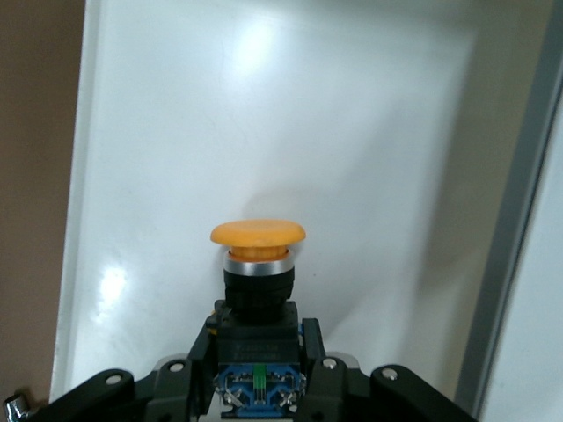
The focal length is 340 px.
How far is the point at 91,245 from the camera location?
8.01 inches

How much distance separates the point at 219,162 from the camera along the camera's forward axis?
19.4 centimetres

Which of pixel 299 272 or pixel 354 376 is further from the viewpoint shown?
pixel 299 272

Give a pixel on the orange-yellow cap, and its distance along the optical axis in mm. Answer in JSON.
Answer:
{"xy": [259, 233], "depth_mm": 141}

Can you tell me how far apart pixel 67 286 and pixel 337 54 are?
20.6 centimetres

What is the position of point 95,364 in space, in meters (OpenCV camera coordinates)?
(-0.120, 0.097, 0.216)

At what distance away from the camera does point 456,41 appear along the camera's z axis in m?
0.181

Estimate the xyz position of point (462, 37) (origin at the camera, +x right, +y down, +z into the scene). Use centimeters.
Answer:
(9.6, -9.4, 18.1)

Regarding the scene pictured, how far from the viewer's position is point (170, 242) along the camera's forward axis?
0.665ft

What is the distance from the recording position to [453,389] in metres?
0.216

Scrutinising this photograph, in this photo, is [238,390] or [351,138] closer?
[238,390]

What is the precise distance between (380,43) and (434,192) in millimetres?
88

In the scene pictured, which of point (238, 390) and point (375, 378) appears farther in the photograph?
point (238, 390)

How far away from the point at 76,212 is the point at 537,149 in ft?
0.827

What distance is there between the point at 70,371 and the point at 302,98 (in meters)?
0.222

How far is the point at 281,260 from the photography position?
0.465 ft

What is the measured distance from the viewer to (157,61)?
0.185m

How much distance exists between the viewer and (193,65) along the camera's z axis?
0.185 m
